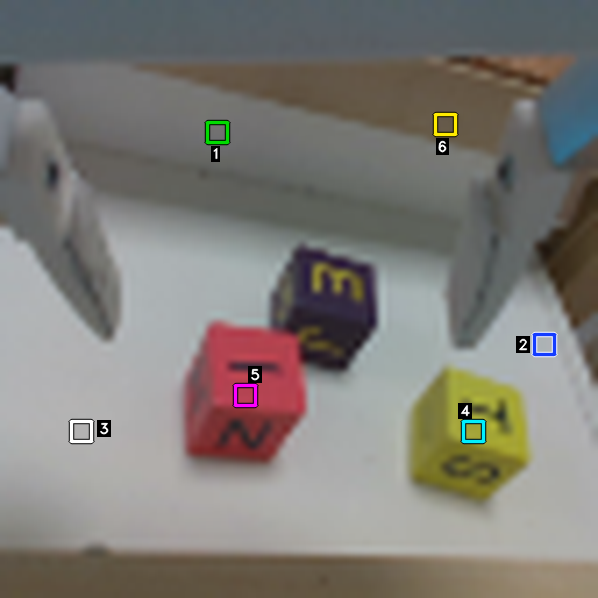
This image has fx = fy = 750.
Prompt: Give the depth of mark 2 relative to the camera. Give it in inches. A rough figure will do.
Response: 15

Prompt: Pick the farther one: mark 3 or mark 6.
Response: mark 6

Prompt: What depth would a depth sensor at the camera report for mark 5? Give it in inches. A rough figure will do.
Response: 10

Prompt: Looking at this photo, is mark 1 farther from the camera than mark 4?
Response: yes

